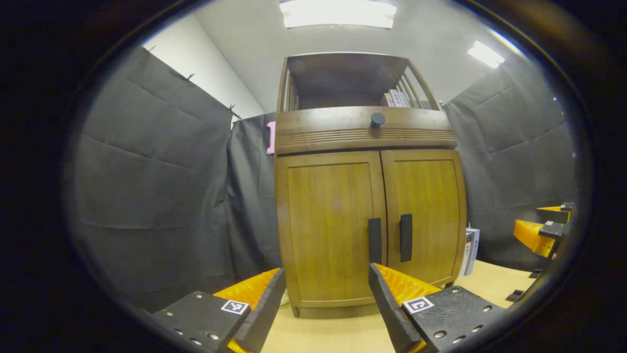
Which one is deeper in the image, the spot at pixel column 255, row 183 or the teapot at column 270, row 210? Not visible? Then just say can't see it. can't see it
Where in the image can you see the shoe cabinet? Not visible? Then just say can't see it. column 369, row 226
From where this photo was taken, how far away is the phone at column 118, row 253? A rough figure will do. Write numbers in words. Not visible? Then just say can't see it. can't see it
